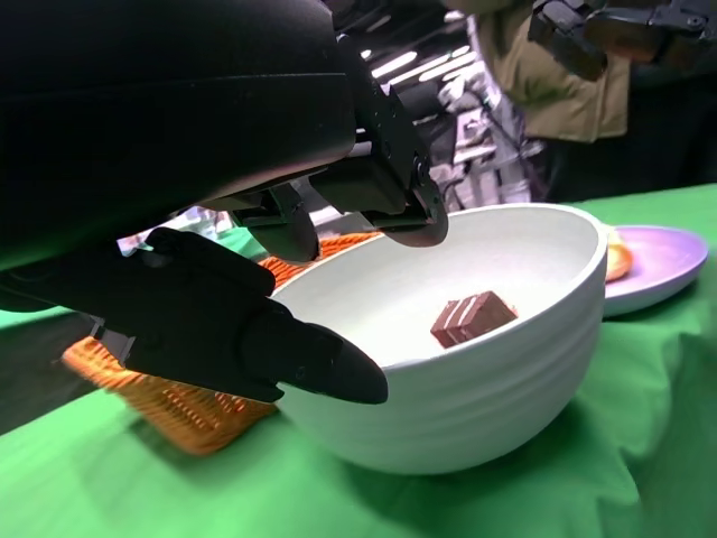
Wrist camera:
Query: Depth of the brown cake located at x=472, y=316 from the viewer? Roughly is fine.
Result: It's roughly 23 centimetres from the lens.
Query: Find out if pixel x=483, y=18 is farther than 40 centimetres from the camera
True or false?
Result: true
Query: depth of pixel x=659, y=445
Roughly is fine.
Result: Roughly 22 centimetres.
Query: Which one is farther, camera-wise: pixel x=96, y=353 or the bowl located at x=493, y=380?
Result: Pixel x=96, y=353.
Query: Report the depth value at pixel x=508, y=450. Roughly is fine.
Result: Pixel x=508, y=450 sits about 20 centimetres away.
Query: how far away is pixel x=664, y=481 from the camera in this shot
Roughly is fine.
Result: The depth is 20 centimetres.
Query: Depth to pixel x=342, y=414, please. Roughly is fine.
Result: Estimated at 18 centimetres.
